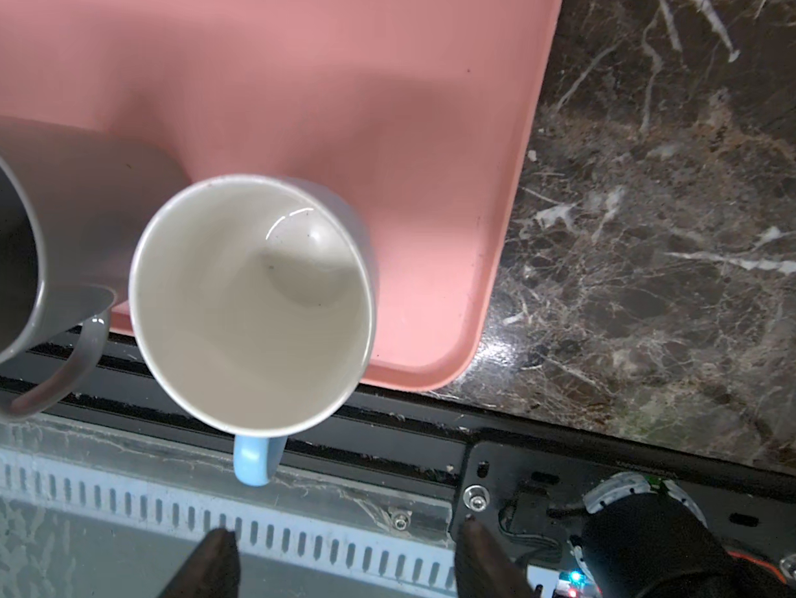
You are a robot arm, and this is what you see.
(1) Would a 3.1 cm advance of the TCP along its approach vector fall short of the blue handle @ [259, 464]?
a. Yes
b. No
Solution: a.
(2) My fingers vs the blue handle @ [259, 464]: how far apart, left to right?
a. right: 3.5 cm
b. left: 3.5 cm
Solution: b.
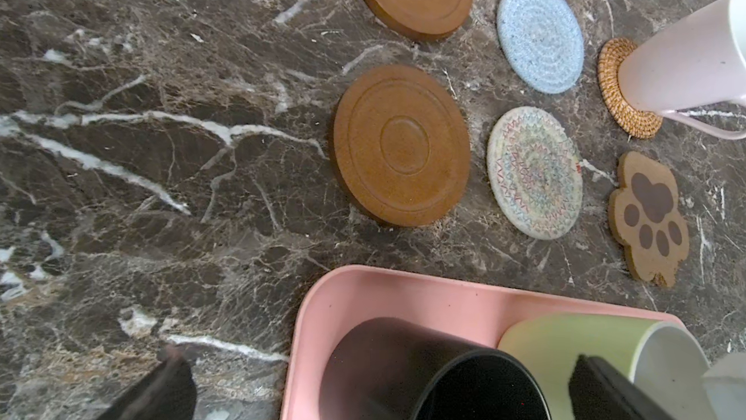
(3) Would a 20 cm advance of the TCP along its approach vector fall short of the pale green cup @ [570, 342]?
a. Yes
b. No
Solution: b.
(4) My fingers vs the pale green cup @ [570, 342]: how far apart, left to right?
a. right: 11.4 cm
b. left: 11.4 cm
Solution: a.
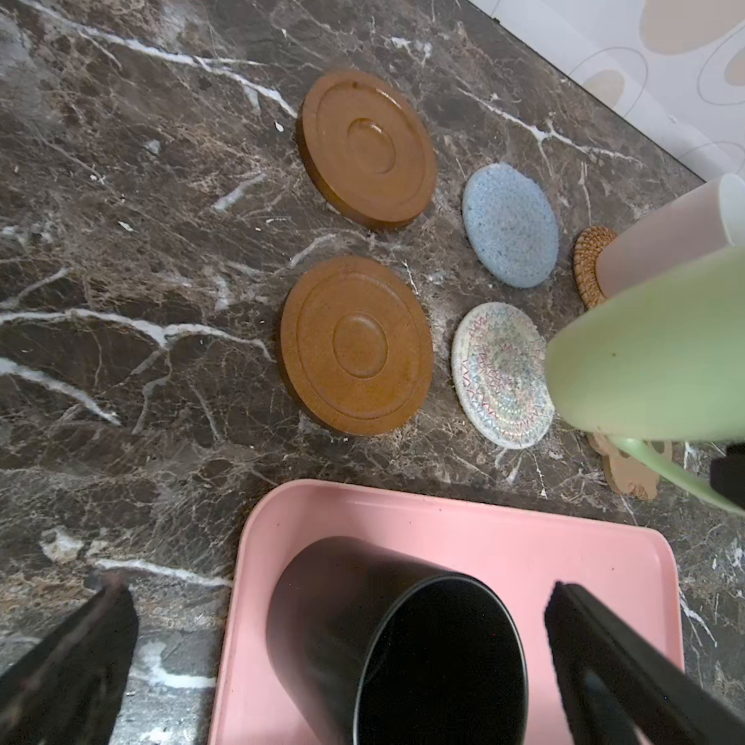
(5) Would a 20 cm advance of the TCP along its approach vector fall short of the pale green mug @ [685, 360]?
a. No
b. Yes
Solution: a.
(6) My fingers vs the pale green mug @ [685, 360]: how far apart, left to right?
a. left: 14.8 cm
b. right: 14.8 cm
Solution: b.
